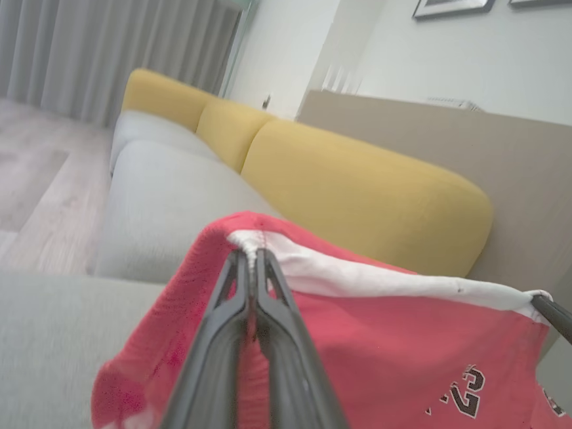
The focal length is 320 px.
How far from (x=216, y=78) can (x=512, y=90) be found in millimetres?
2990

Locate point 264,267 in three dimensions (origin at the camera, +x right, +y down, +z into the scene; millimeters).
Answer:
(-6, 16, 93)

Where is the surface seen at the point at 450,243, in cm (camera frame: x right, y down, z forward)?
(40.4, 7.2, 83.1)

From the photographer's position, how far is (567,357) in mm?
923

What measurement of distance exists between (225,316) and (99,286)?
14.47 inches

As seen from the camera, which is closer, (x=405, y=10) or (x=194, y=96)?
(x=405, y=10)

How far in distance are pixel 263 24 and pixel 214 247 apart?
320.0 centimetres

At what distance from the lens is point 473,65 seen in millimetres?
1435

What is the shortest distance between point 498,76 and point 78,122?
10.839ft

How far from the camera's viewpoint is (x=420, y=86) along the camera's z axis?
1.64m

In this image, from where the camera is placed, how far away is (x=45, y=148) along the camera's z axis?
1857 millimetres

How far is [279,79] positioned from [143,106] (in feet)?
3.80

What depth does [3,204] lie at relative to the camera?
109.5 centimetres

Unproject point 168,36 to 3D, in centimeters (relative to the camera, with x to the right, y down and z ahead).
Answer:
(-118.8, -181.5, 320.4)

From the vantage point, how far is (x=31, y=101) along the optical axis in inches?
111.64

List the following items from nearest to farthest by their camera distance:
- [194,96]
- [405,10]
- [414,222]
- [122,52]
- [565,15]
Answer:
[414,222]
[565,15]
[405,10]
[194,96]
[122,52]

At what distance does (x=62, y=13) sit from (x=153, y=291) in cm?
353.9

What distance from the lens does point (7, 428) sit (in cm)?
18.1

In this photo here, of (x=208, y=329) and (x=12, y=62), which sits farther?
(x=12, y=62)

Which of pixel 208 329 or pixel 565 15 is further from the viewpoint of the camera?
pixel 565 15

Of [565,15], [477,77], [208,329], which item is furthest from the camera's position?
[477,77]

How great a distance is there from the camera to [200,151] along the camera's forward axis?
5.687ft

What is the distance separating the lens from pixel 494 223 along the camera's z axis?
3.068 feet
